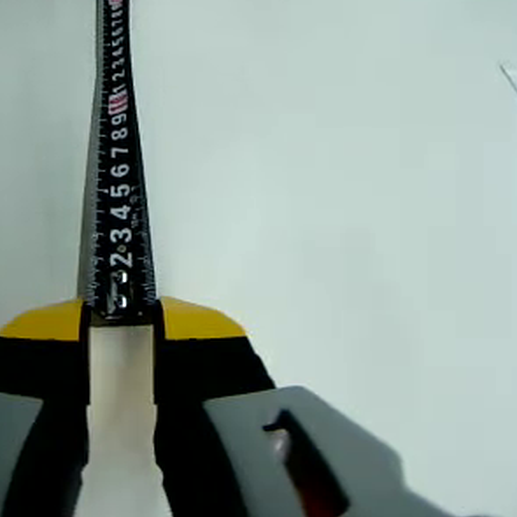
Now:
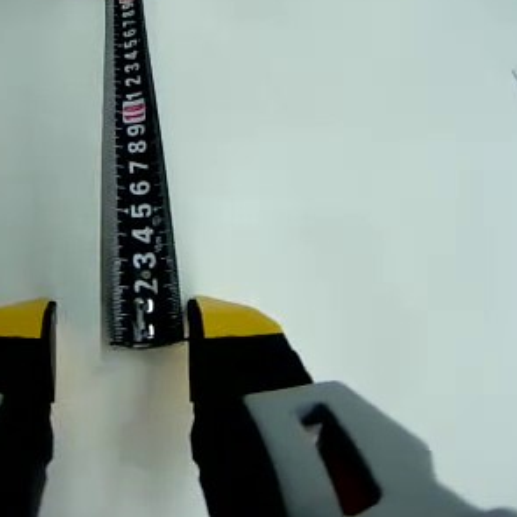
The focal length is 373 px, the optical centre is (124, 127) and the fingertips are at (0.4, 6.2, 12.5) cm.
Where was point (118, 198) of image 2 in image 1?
[98, 183]
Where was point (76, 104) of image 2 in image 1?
[66, 101]
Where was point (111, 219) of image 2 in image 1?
[94, 209]
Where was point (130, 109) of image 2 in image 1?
[115, 101]
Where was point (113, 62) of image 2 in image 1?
[101, 61]
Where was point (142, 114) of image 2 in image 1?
[125, 104]
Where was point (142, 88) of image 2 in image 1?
[126, 80]
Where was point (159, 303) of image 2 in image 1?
[133, 302]
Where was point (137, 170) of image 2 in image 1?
[118, 155]
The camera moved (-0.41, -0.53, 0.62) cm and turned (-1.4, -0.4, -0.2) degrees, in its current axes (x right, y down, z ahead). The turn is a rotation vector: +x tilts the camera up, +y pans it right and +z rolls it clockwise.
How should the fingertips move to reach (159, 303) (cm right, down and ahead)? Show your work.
Match in image 1: (133, 302)
Lens distortion: too large to triangulate
Depth by eye ≈ 11.7 cm
Right of the camera ≈ 1.2 cm
Down from the camera ≈ 6.0 cm
Offset = (right, down, depth) − fingertips = (1.2, 6.0, 11.7) − (0.4, 6.2, 12.5) = (0.8, -0.2, -0.8) cm
Between the fingers? yes
